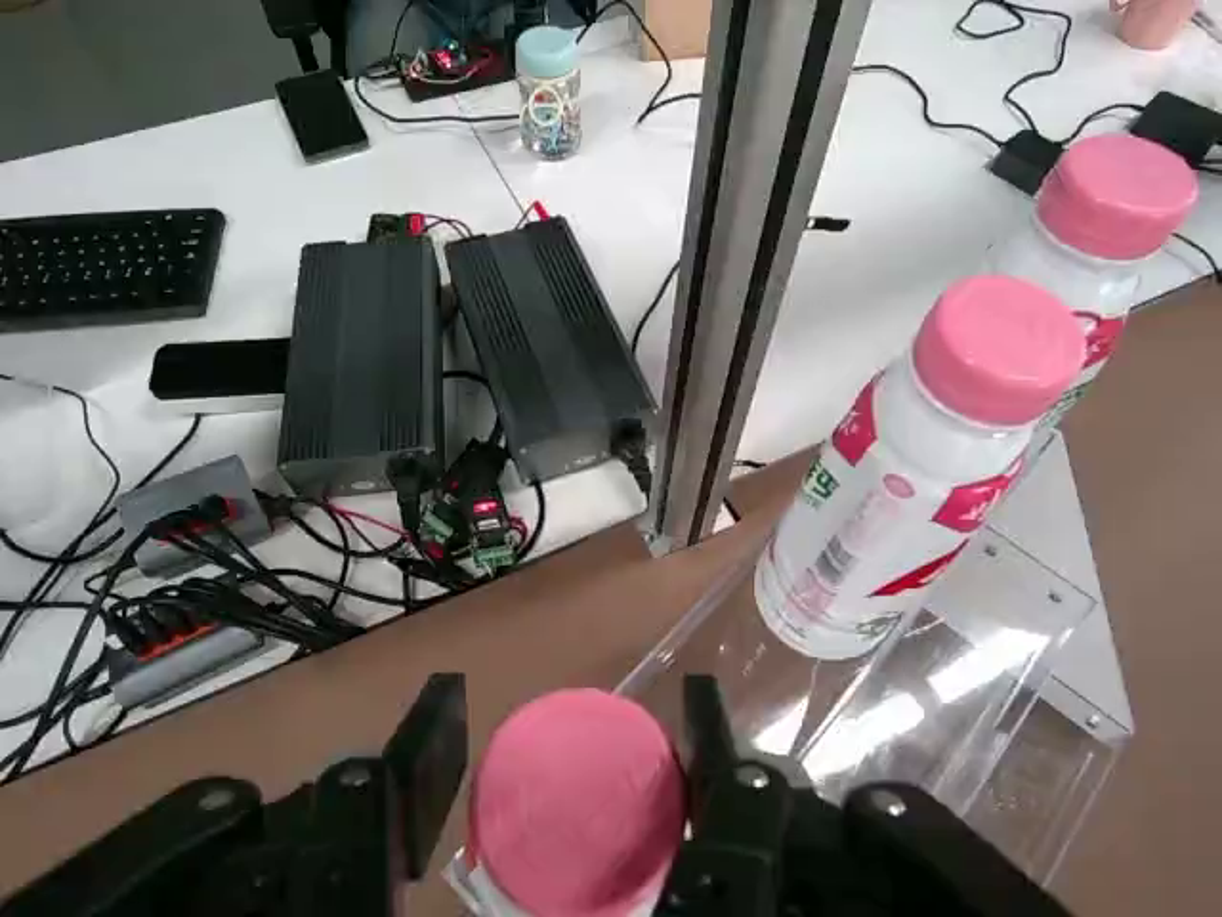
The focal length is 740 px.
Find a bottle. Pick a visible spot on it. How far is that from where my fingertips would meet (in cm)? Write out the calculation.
Where the fingertips would meet: pixel (575, 709), depth ≈ 15.6 cm
Bottle: pixel (1117, 191), depth ≈ 21.8 cm
Forward = object depth − fingertip depth = 21.8 − 15.6 = 6.2 cm
Right of the fingertips ≈ 15.8 cm
Down from the fingertips ≈ -13.3 cm
Distance = √(forward² + right² + down²) = √(6.2² + 15.8² + (-13.3)²) = 21.6 cm
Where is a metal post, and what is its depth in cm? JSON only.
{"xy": [778, 65], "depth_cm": 24.0}
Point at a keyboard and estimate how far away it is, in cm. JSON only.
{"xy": [142, 266], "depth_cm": 71.8}
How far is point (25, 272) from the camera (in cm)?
71.0
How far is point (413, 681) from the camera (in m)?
0.524
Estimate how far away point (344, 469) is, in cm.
57.5
